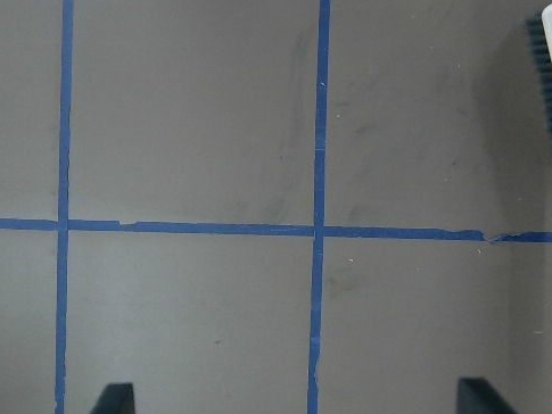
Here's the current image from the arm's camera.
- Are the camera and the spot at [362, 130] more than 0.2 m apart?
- yep
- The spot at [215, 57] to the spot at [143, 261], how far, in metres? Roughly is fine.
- 0.21 m
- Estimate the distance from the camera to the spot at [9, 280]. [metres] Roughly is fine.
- 0.50 m
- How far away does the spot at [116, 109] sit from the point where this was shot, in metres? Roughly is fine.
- 0.50 m
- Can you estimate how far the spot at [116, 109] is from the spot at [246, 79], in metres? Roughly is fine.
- 0.13 m
